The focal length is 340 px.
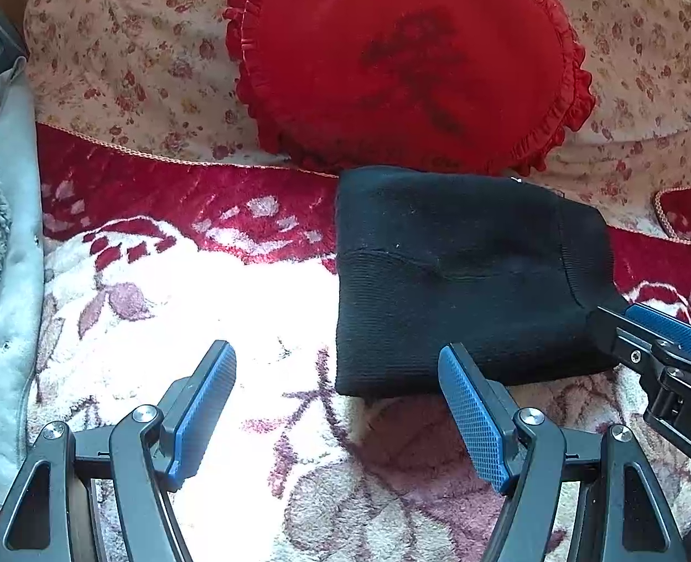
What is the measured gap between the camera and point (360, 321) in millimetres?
163

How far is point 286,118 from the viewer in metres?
0.321

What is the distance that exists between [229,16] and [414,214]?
325mm

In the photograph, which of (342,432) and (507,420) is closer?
(507,420)

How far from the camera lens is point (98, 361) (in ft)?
0.630

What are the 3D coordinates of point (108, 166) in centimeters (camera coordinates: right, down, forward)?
(-27.7, -13.1, 31.1)

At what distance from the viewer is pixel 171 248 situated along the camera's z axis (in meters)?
0.256

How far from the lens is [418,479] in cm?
16.1

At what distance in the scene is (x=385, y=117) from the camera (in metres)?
0.306

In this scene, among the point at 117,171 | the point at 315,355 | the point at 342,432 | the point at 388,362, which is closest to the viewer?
the point at 388,362

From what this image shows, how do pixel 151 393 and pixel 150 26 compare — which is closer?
pixel 151 393

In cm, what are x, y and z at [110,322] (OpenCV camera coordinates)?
(-17.7, 3.3, 21.2)

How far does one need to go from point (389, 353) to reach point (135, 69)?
1.687ft

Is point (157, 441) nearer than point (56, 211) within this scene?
Yes

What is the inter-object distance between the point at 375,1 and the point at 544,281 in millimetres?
276

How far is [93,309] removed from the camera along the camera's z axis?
0.219m

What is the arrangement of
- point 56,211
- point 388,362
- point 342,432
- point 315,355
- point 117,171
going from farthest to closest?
point 117,171
point 56,211
point 315,355
point 342,432
point 388,362

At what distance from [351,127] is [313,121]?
40mm

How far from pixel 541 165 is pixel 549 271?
257mm

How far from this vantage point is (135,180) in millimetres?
315

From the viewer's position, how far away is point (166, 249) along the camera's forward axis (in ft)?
0.835

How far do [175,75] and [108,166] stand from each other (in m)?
0.165

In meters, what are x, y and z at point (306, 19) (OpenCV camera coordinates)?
(-0.035, -0.243, 0.248)
